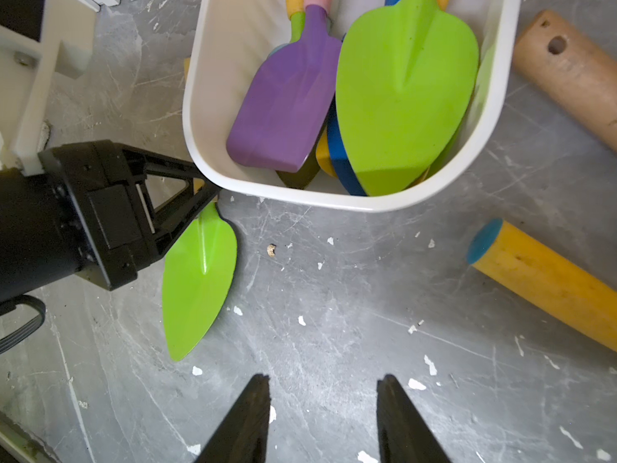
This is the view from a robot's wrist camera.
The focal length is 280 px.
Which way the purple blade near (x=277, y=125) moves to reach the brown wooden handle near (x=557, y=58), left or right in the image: right.
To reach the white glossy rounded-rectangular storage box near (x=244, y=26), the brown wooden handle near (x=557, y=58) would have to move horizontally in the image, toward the left.
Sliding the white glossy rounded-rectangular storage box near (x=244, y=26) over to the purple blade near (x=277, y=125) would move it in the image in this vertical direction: down.
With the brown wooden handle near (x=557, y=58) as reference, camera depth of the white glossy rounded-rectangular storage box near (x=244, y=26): farther.
